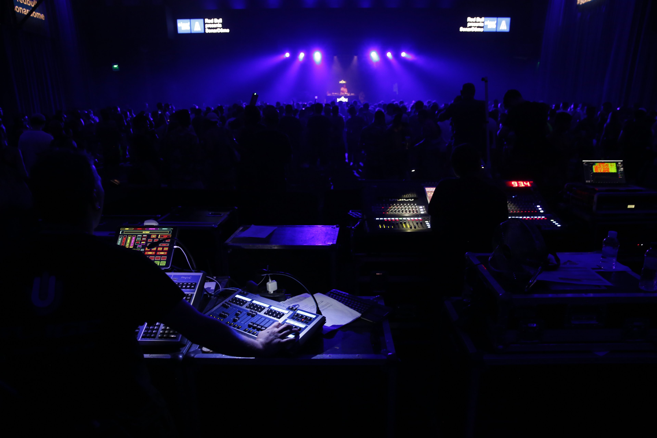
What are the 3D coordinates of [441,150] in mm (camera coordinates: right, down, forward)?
(1553, -939, 5609)

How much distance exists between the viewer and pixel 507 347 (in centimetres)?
164

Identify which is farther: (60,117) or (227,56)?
(227,56)

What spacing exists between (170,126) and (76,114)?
4.68 m

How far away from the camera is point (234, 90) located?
57.2ft

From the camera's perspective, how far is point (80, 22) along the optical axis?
14.3 metres

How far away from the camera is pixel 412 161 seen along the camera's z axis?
6113 mm

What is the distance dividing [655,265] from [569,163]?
626cm

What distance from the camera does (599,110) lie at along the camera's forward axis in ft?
35.8

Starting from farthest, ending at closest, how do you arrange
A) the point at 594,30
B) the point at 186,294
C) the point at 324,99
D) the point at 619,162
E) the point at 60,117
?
1. the point at 324,99
2. the point at 594,30
3. the point at 60,117
4. the point at 619,162
5. the point at 186,294

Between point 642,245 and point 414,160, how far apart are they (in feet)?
10.4

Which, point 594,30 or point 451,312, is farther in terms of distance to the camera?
point 594,30

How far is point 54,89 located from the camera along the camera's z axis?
1330 centimetres

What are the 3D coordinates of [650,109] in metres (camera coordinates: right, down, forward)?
(7.39, -2.51, 9.41)

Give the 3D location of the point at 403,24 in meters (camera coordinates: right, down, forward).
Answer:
(2.67, -6.99, 14.69)

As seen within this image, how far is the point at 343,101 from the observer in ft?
56.6

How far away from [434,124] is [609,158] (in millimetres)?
3475

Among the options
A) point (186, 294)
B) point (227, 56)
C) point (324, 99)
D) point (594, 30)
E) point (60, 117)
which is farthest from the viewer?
point (324, 99)

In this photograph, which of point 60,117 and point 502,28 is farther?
point 502,28

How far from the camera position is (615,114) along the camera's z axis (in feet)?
22.9

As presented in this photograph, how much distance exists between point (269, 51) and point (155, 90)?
188 inches

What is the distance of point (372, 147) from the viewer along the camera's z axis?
6117 millimetres

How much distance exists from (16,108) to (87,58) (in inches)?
212
